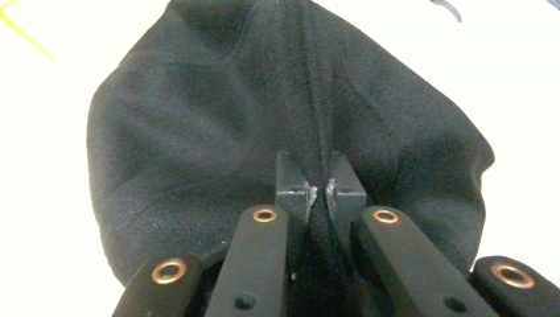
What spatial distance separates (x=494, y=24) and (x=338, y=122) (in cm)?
26.1

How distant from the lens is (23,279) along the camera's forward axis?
0.655 feet

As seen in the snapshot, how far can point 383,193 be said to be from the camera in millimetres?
146

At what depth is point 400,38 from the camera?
28.2 cm

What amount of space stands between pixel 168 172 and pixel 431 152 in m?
0.142

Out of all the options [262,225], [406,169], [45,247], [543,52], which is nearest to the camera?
[262,225]

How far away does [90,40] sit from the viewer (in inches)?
10.08

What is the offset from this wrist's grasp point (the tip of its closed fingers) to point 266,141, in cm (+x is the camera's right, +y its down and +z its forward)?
(-1.6, -1.6, 4.8)

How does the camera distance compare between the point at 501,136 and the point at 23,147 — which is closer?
the point at 23,147

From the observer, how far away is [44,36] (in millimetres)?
254

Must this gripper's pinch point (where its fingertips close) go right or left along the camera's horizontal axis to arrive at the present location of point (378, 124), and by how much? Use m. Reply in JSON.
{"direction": "right", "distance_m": 0.047}

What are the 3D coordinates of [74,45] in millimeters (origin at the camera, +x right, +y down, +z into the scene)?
(-182, -100, 253)

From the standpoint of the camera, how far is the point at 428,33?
11.26 inches

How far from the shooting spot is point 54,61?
0.248 meters

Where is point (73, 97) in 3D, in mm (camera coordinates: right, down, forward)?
(-174, -51, 240)

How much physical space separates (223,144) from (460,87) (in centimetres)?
23.6

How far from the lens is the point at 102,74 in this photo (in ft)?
0.811

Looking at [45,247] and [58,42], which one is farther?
[58,42]

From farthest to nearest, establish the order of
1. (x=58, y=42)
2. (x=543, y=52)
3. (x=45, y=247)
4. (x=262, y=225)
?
(x=543, y=52) → (x=58, y=42) → (x=45, y=247) → (x=262, y=225)

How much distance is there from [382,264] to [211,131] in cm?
13.5

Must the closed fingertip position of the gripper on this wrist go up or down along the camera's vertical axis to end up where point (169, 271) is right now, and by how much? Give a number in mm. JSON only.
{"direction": "down", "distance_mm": 18}

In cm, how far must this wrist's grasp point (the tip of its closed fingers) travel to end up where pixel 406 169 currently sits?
7.0

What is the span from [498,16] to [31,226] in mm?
466

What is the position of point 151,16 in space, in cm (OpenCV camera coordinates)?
(-12.0, -13.3, 26.8)

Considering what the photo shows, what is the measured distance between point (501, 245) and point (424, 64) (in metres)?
0.172

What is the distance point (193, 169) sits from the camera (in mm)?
161

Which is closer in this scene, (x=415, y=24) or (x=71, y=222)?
(x=71, y=222)
